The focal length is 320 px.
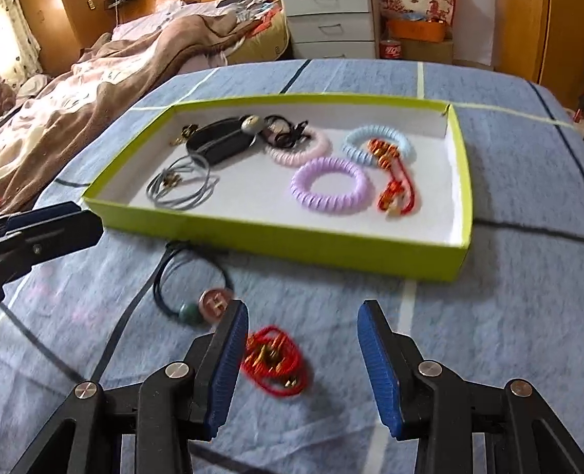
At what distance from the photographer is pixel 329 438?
0.117 m

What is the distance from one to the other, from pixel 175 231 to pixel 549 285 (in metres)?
0.234

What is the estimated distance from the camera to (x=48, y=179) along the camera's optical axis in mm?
494

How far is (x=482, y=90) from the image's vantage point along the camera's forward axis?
0.284 metres

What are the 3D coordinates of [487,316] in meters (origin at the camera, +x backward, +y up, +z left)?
(-0.137, -0.042, -0.101)

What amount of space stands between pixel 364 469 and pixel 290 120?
269 millimetres

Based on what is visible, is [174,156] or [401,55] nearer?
[174,156]

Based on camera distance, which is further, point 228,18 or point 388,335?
point 228,18

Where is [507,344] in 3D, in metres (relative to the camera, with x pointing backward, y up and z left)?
(-0.124, -0.055, -0.107)

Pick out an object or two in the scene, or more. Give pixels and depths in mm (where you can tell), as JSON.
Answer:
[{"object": "blue tabletop", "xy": [533, 173], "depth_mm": 192}, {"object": "green tray", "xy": [282, 240], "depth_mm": 167}, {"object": "red cord bracelet", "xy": [274, 360]}, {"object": "dark cord bracelet", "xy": [187, 281]}]

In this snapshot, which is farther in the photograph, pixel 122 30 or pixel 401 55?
pixel 122 30

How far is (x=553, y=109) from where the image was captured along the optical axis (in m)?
0.247

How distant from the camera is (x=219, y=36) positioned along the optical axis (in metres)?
1.067

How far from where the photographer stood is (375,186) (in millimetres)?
210

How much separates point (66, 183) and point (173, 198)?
193 mm

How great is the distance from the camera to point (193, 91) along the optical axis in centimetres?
40.7

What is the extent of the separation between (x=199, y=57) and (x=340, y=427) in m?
0.969

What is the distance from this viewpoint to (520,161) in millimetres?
204
